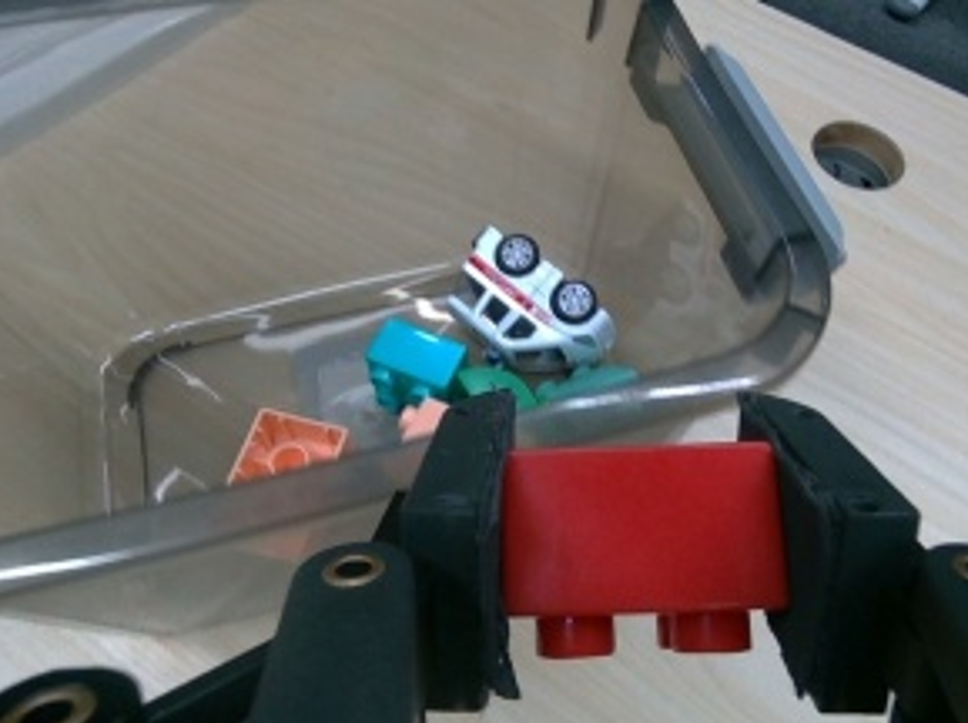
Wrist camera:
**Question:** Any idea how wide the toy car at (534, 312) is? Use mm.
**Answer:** 42

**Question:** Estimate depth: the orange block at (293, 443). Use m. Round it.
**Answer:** 0.25

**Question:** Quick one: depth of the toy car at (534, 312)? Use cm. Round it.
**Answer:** 27

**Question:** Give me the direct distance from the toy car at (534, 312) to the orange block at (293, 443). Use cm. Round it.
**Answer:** 10

